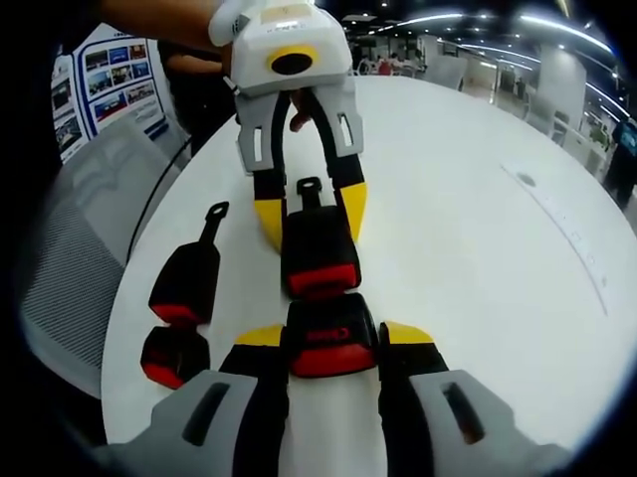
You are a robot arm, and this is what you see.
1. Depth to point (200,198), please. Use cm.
26.5 centimetres
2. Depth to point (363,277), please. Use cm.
15.3 centimetres
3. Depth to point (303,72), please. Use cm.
9.9 centimetres
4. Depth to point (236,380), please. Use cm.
5.7 centimetres
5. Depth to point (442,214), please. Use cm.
19.0 centimetres
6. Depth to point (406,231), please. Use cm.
18.0 centimetres
